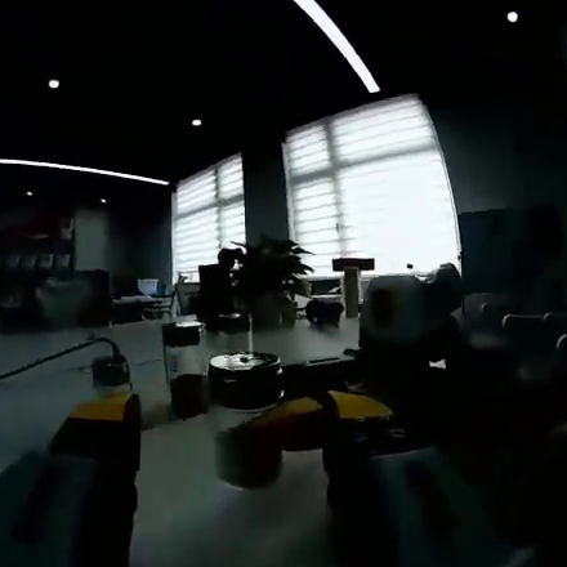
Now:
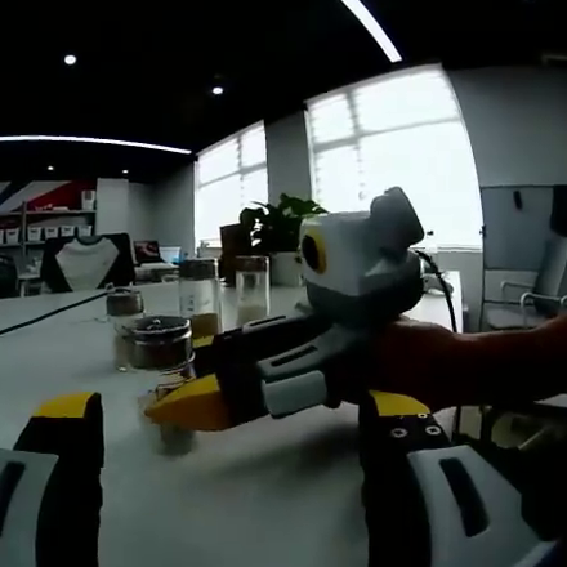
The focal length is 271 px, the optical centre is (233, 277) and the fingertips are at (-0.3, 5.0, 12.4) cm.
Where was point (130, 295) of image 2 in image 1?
[117, 366]
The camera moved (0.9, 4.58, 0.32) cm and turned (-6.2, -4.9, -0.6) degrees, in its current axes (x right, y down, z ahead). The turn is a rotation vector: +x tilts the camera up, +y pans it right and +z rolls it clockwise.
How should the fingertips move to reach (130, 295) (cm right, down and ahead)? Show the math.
In image 1: (117, 366)
Lens distortion: too large to triangulate
Depth by eye ≈ 28.5 cm
Right of the camera ≈ -11.4 cm
Down from the camera ≈ 2.0 cm
Offset = (right, down, depth) - fingertips = (-11.4, 2.0, 28.5) - (-0.3, 5.0, 12.4) = (-11.1, -3.0, 16.1) cm
Is that point where the fingertips would close? no
